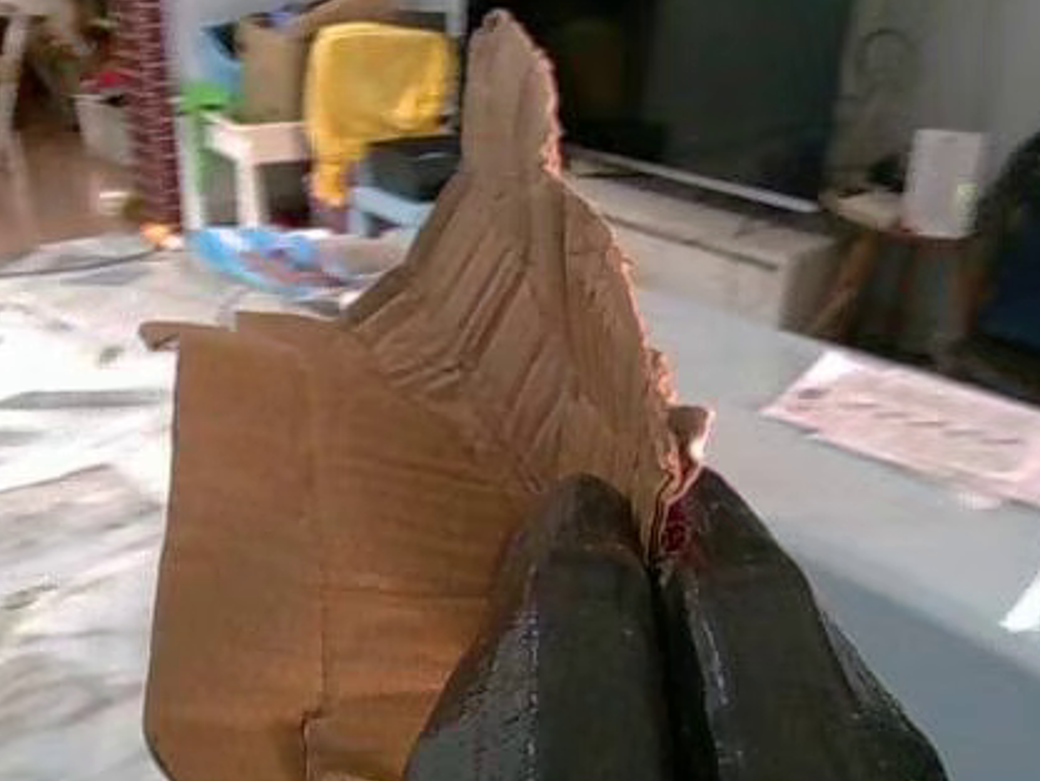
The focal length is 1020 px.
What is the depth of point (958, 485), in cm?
92.6
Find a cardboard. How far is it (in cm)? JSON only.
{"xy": [365, 452], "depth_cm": 15.0}
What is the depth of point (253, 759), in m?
0.124
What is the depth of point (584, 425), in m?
0.128
